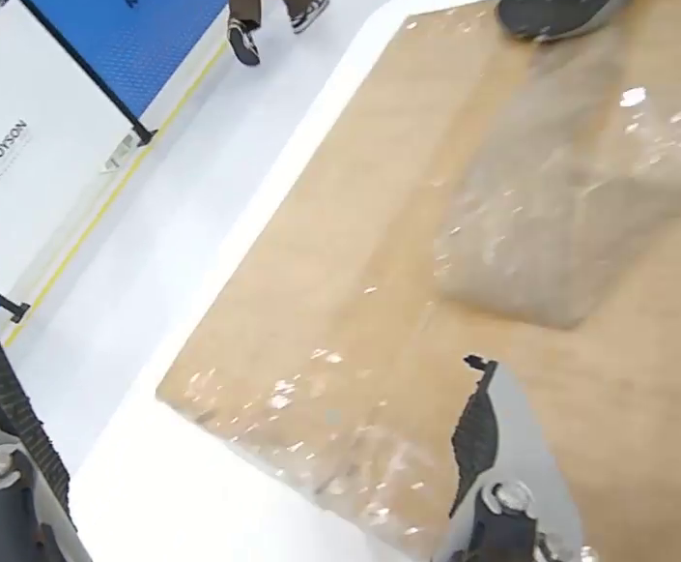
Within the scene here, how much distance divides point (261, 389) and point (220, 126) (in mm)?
2481

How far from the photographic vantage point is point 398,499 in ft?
0.998

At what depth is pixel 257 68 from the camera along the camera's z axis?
9.452 ft

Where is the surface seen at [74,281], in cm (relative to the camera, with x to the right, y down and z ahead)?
(-144.5, -2.0, 234.5)

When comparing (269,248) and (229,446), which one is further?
(269,248)

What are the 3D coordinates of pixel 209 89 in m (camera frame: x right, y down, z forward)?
(-0.848, -1.246, 3.059)

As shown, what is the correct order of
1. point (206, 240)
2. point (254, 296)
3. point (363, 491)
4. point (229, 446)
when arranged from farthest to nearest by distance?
point (206, 240), point (254, 296), point (229, 446), point (363, 491)

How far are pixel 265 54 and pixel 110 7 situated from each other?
0.995m

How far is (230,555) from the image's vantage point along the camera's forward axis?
0.329 m

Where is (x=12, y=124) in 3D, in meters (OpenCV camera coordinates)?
(-1.792, -0.893, 2.352)

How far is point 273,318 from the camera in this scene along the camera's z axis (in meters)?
0.460

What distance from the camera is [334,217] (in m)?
0.509

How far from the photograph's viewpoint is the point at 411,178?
488mm

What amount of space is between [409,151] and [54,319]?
7.579ft

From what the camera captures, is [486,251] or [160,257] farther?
[160,257]

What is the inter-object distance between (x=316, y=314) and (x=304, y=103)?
2.064 m

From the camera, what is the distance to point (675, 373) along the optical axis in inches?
11.40

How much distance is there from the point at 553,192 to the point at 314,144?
12.94 inches

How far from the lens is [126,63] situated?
289.3 cm

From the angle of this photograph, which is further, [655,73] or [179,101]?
[179,101]

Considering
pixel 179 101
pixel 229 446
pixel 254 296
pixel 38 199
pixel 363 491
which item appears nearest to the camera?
pixel 363 491

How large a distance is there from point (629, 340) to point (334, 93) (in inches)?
20.35

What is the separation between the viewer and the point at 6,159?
233.7 centimetres
